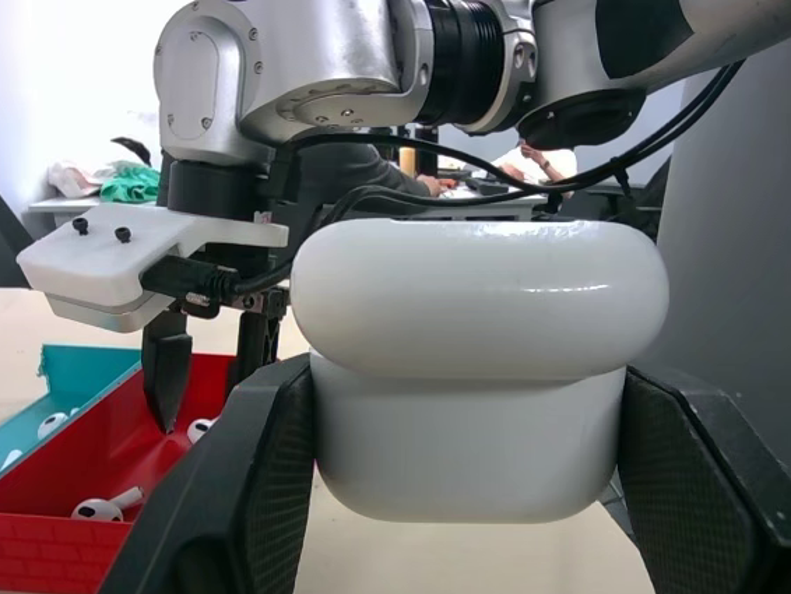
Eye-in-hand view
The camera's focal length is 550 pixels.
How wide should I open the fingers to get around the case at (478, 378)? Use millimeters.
Somewhere near 48 millimeters.

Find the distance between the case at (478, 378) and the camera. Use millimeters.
It's roughly 80 millimeters from the lens.

